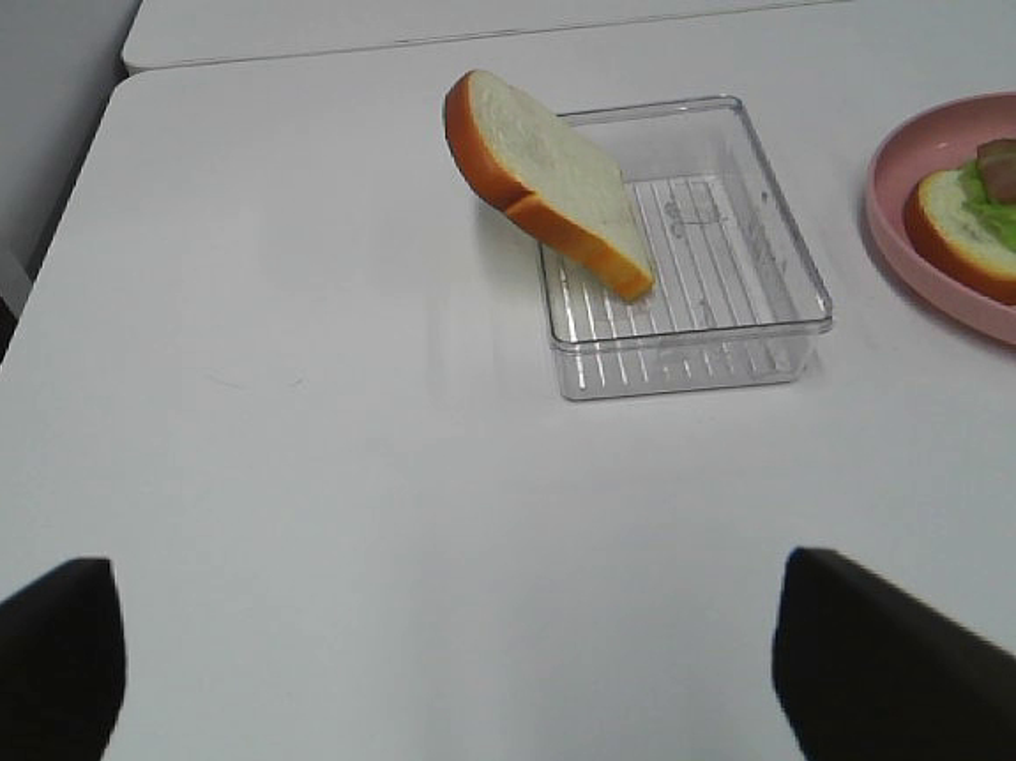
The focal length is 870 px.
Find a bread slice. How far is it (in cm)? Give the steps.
Position in the image: (523, 159)
Edge pixels: (446, 102), (649, 254)
Size in pixels = sqrt((649 - 446)^2 + (254 - 102)^2) = 254 px
Real size: about 13.9 cm
Depth = focal length * real size / size in pixels = 870 * 13.9 / 254 = 47.6 cm
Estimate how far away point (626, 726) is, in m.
0.340
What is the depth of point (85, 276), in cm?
54.2
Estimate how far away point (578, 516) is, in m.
0.403
